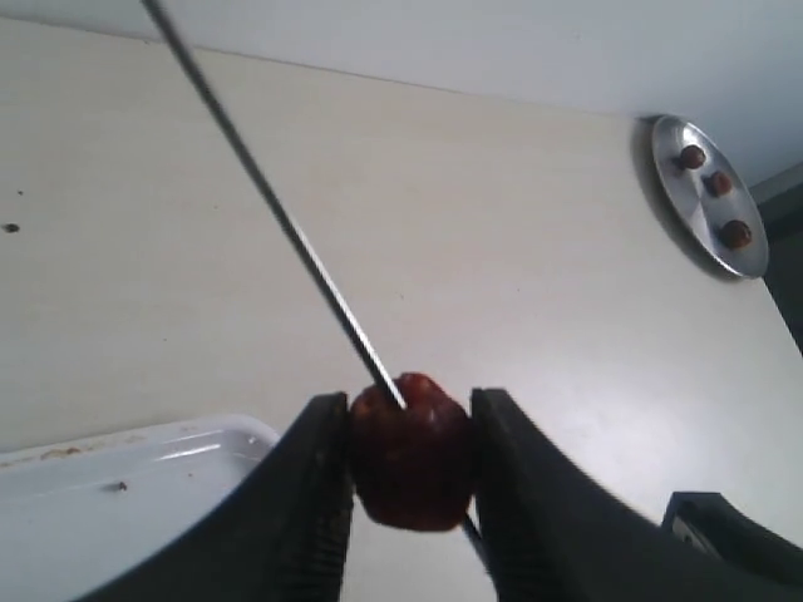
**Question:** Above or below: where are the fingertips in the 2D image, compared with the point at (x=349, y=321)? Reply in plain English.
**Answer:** In the 2D image, the fingertips are below the point at (x=349, y=321).

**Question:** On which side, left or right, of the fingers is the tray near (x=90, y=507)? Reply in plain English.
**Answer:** The tray near (x=90, y=507)? left.

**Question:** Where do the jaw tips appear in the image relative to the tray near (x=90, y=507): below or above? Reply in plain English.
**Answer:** In the image, the jaw tips are above the tray near (x=90, y=507).

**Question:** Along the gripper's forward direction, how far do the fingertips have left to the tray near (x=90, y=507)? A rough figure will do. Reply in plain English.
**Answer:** Roughly 9 cm.

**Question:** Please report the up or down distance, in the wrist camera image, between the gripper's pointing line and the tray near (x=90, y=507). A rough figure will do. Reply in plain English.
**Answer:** Should be 9 cm down.

